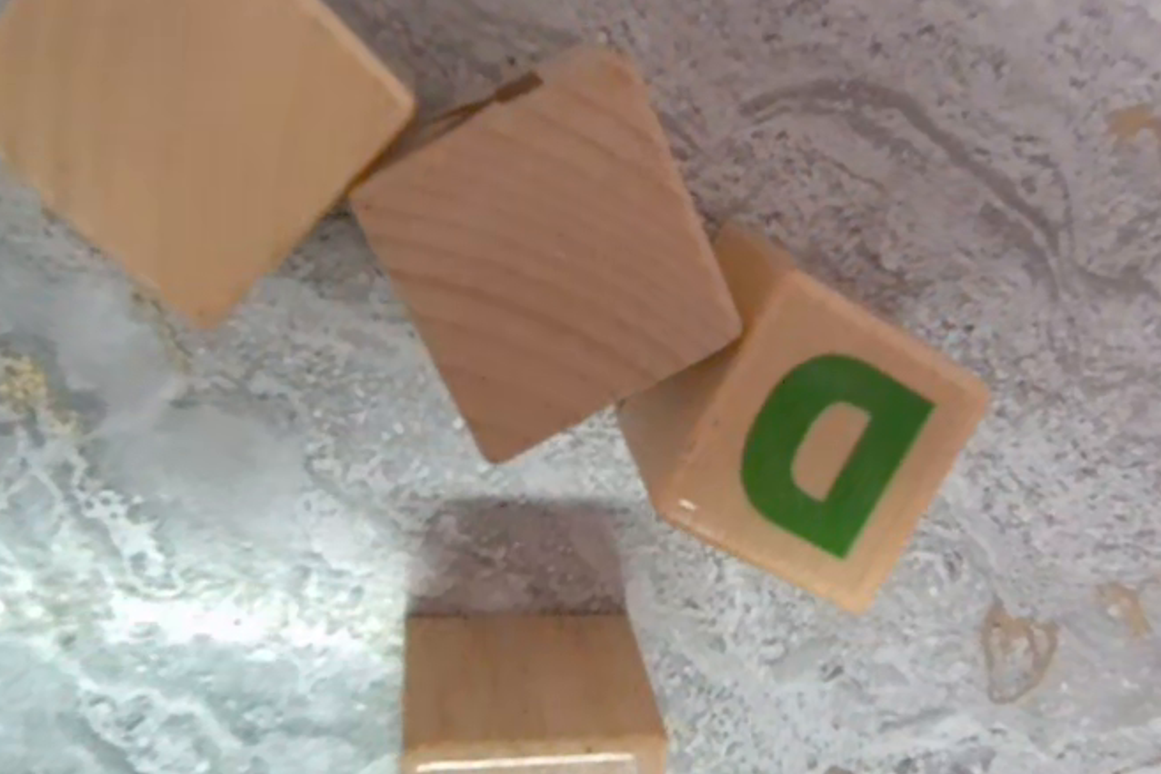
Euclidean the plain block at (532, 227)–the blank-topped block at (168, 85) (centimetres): 3
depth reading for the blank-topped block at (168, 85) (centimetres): 11
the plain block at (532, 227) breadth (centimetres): 3
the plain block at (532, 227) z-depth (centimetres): 12
